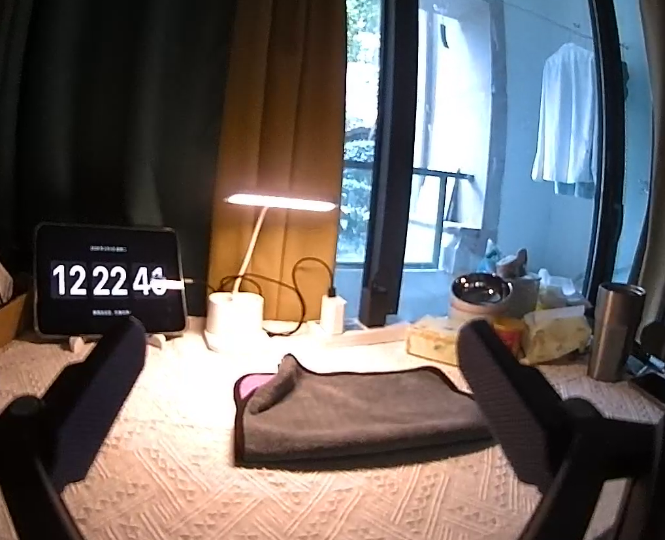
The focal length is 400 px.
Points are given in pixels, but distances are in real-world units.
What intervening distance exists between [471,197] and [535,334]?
2.119 metres

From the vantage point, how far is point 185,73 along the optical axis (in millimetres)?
585

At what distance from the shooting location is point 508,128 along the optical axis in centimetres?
229.7

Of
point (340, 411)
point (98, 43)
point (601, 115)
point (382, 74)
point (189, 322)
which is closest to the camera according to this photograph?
point (340, 411)

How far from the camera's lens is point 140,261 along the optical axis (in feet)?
1.975

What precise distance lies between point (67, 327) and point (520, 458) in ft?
2.008

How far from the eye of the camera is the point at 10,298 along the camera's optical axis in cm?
46.0

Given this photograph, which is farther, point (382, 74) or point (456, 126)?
point (456, 126)

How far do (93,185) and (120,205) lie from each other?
61 millimetres

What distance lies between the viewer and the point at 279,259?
0.714 metres

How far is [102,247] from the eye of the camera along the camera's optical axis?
1.856ft

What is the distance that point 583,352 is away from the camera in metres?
0.623

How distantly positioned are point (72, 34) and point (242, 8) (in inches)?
12.06

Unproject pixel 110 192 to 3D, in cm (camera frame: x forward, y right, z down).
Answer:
(58.8, -37.2, -12.1)

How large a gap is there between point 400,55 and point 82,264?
0.764 metres

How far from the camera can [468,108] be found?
2.425 m

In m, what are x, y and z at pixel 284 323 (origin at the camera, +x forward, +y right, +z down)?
(0.747, -0.089, 0.101)

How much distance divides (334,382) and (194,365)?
0.658 ft

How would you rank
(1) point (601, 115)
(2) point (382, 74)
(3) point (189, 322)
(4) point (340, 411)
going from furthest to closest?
(1) point (601, 115) → (2) point (382, 74) → (3) point (189, 322) → (4) point (340, 411)

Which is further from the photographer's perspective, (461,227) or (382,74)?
(461,227)

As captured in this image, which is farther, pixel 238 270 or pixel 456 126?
pixel 456 126

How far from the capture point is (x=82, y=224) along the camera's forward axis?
1.812 ft

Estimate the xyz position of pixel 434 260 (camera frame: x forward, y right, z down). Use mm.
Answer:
(2702, 699, -56)
